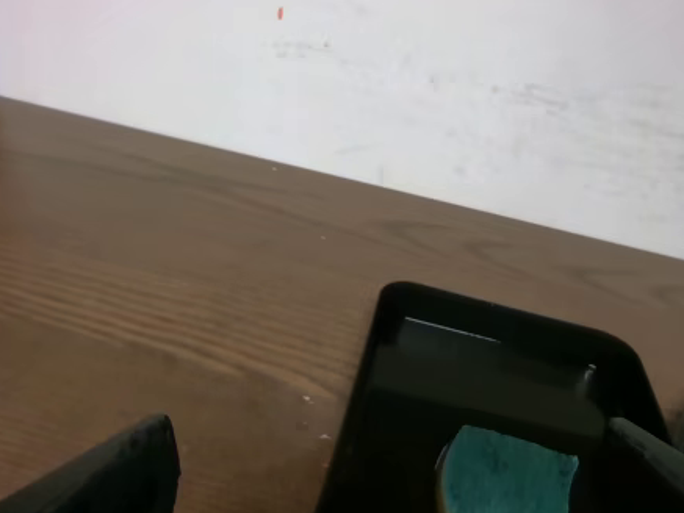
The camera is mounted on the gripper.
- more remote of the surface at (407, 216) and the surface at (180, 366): surface at (407, 216)
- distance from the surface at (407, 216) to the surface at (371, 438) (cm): 29.9
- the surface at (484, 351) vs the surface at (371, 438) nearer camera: surface at (371, 438)
